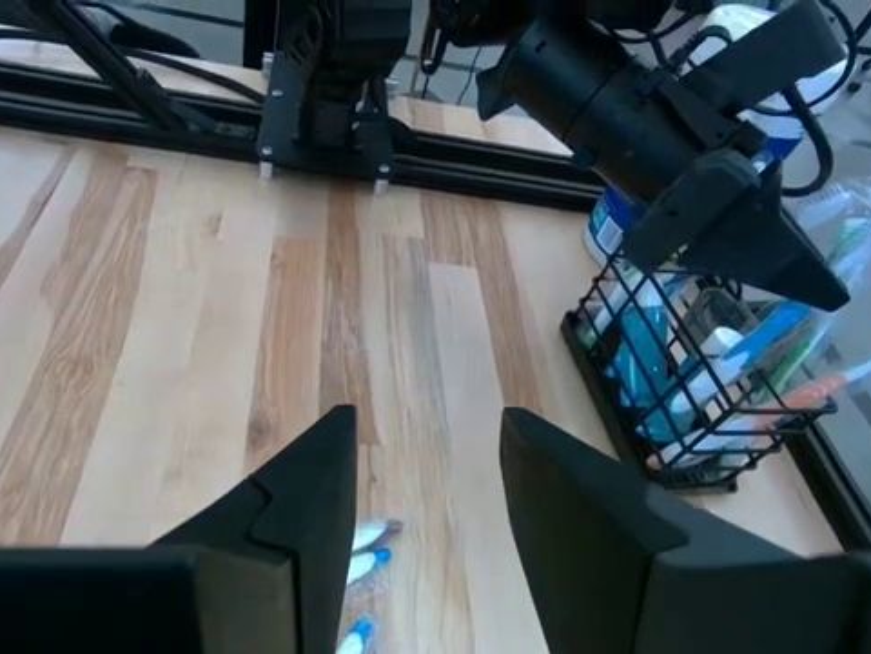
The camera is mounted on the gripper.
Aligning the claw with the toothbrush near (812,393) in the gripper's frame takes 240 mm to the right and 96 mm down.
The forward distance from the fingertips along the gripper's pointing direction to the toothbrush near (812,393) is 205 mm.
